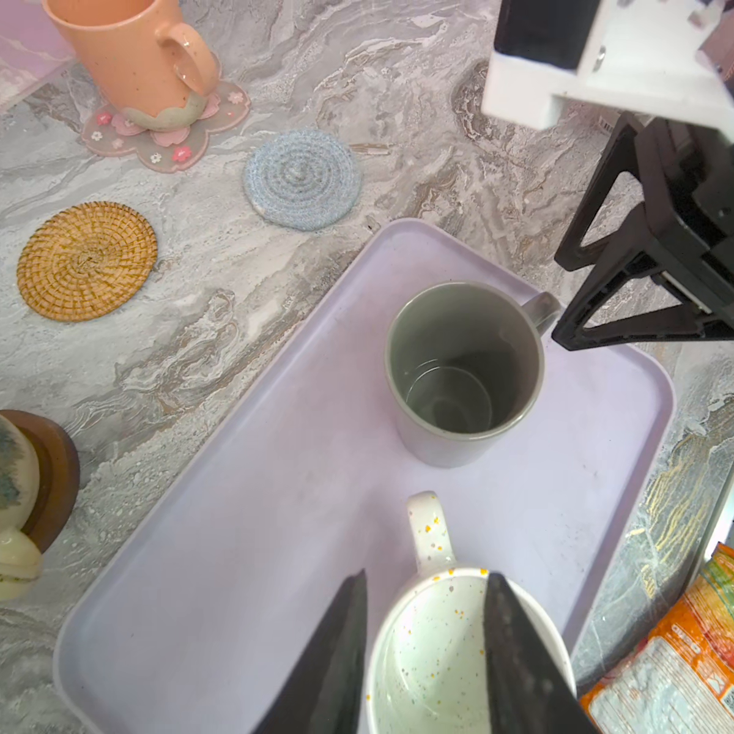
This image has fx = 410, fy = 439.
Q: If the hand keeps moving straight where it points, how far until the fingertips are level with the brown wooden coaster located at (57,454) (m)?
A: Around 0.163 m.
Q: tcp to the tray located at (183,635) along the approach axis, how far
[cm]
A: Around 9.4 cm.
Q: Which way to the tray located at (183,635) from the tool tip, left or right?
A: Left.
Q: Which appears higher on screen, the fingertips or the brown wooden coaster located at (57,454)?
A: The brown wooden coaster located at (57,454).
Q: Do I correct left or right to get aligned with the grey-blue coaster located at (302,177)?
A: Left.
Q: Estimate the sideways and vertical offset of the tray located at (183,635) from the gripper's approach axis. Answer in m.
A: 0.151 m to the left and 0.172 m down.
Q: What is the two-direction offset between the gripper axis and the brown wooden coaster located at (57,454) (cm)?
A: 25.4 cm to the left and 9.4 cm down.
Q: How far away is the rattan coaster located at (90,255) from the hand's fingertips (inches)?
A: Around 15.6 in.
